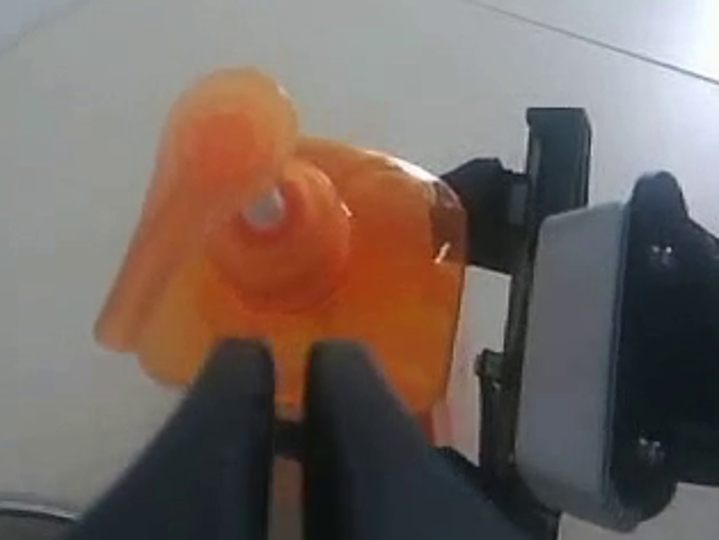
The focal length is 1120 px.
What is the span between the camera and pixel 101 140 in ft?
2.083

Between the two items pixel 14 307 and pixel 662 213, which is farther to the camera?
pixel 14 307

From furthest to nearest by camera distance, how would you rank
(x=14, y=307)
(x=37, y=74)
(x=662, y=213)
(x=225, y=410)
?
(x=37, y=74)
(x=14, y=307)
(x=662, y=213)
(x=225, y=410)

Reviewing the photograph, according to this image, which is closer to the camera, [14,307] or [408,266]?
[408,266]

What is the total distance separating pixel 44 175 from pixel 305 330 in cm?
34.6

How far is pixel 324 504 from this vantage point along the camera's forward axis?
0.088m

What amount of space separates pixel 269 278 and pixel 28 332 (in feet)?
0.875

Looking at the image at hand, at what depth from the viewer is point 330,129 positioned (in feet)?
2.176

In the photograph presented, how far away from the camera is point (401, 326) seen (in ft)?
1.027

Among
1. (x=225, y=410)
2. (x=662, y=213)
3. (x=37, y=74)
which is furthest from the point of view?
(x=37, y=74)

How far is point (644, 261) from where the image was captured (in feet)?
0.899

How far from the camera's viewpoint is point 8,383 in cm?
50.6

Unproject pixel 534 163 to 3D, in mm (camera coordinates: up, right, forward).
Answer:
(35, 58, 372)

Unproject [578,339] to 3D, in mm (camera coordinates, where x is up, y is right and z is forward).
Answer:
(-16, 51, 271)

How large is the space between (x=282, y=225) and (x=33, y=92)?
42.1 centimetres

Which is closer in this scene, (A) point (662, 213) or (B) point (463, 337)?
(A) point (662, 213)

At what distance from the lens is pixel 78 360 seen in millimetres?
518

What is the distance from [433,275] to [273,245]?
50 mm

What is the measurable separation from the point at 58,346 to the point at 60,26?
0.918 feet

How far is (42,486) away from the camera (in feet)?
1.543

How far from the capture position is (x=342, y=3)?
0.773 m

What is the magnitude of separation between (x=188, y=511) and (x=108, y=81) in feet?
2.060

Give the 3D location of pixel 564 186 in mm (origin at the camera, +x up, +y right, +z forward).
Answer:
(27, 66, 367)
